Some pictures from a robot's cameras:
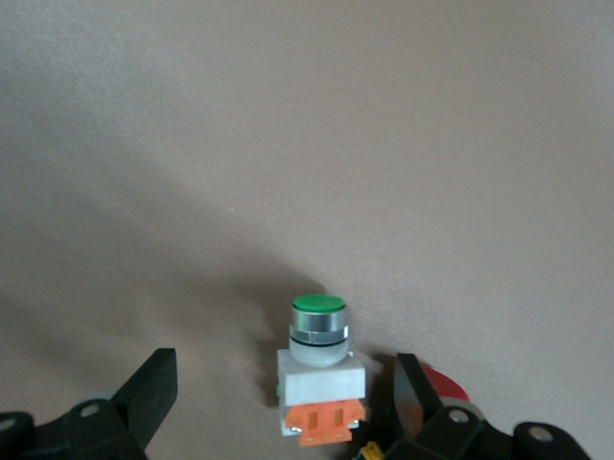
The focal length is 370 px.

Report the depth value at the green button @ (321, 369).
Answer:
0.157 m.
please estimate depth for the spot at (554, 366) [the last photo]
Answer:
0.219 m.
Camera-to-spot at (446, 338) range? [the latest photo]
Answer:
0.202 m.
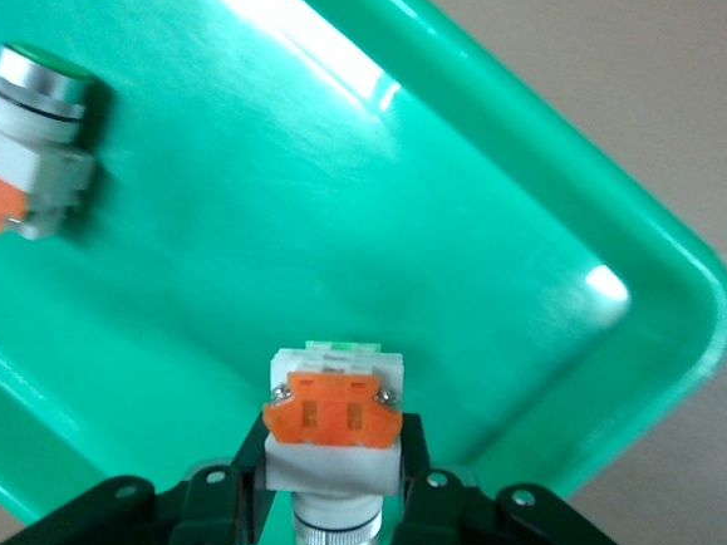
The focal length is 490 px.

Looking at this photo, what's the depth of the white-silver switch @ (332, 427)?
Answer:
0.127 m.
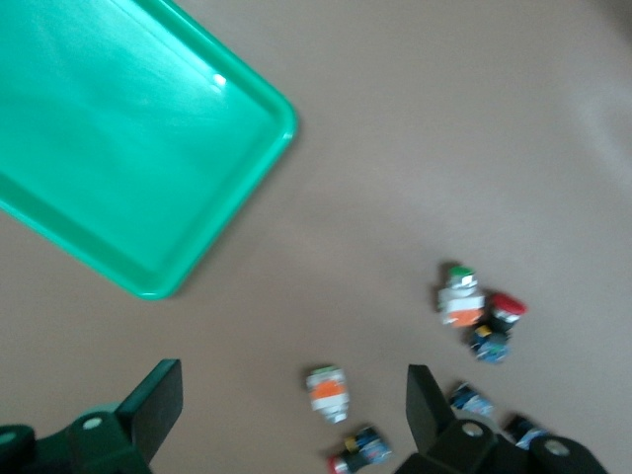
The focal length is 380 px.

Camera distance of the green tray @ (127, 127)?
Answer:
0.369 m.
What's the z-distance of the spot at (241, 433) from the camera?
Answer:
0.486 m.
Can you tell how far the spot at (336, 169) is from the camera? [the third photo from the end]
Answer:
0.182 m.
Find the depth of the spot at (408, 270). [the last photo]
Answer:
0.437 m.
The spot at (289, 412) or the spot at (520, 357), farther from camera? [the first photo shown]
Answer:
The spot at (520, 357).
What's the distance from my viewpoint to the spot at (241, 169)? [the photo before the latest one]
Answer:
0.181 m.
